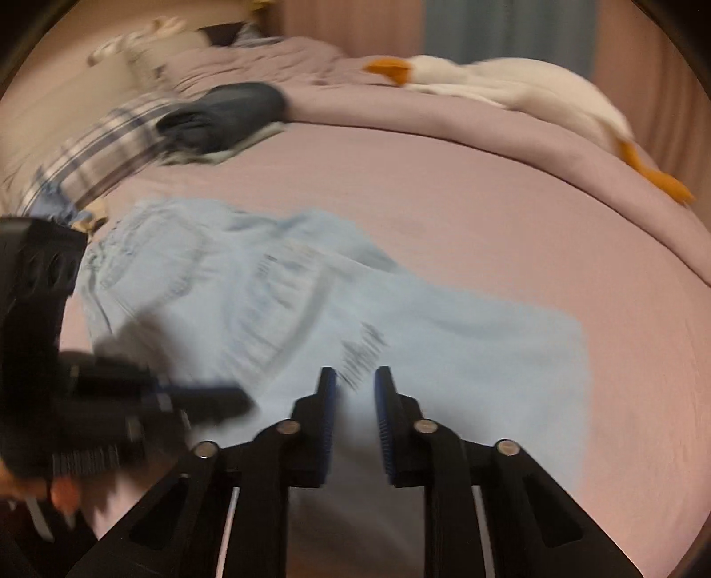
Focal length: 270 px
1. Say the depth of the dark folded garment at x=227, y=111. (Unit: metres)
0.337 metres.
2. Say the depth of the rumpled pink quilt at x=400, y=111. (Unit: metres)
0.428 metres.
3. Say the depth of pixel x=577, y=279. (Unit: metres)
0.213 metres.
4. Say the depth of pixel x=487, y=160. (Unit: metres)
0.369 metres.
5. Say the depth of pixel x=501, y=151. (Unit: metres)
0.388 metres.
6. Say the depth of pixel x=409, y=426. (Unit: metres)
0.079 metres.
